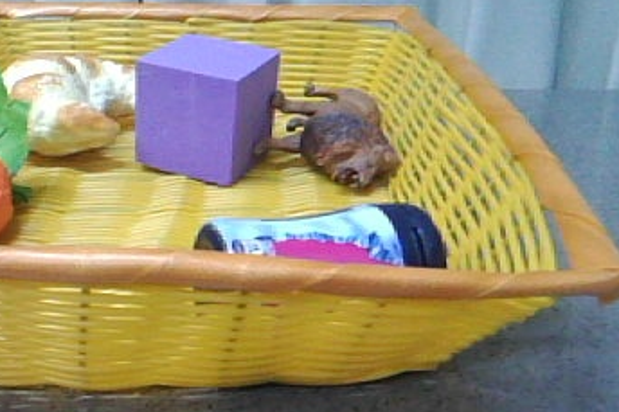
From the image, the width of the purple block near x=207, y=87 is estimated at 8 cm.
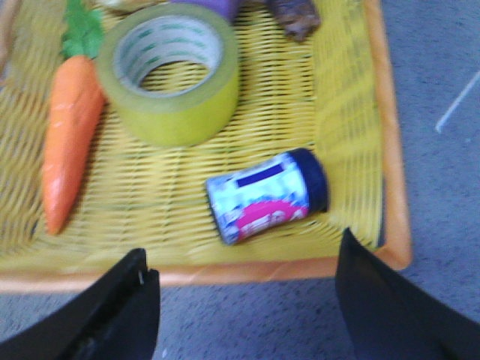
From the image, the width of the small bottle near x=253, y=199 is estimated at 4 cm.
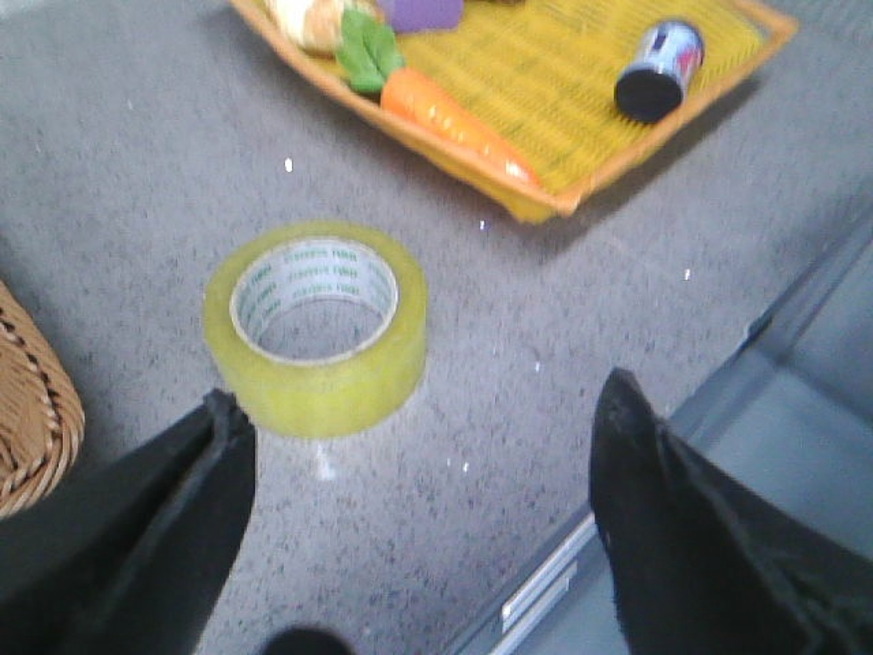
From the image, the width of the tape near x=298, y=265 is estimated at 11 cm.
